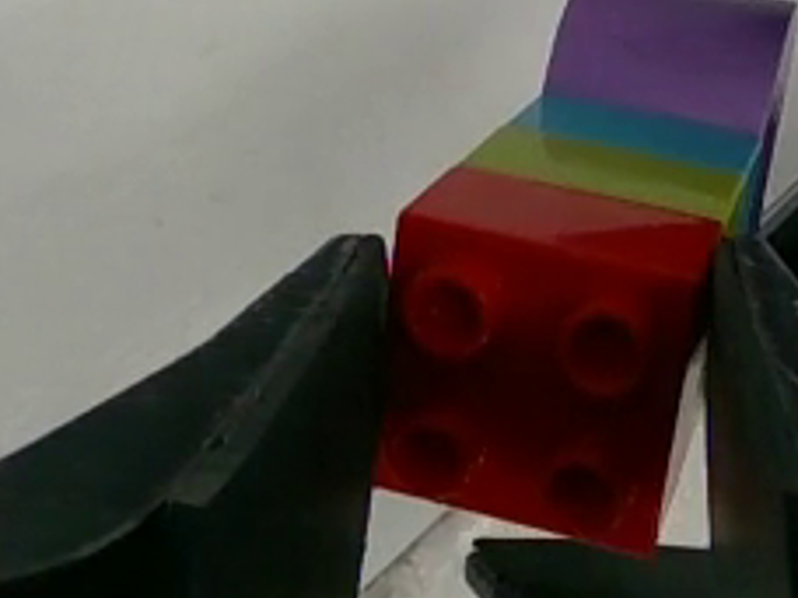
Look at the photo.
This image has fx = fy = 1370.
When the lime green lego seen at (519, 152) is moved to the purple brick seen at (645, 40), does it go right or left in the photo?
Right.
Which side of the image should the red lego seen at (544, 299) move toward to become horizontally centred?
Left.
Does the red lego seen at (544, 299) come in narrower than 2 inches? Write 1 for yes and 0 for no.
1
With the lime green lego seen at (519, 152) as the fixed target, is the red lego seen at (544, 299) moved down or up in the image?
Up.
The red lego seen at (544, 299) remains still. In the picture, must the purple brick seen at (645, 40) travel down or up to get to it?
Down.
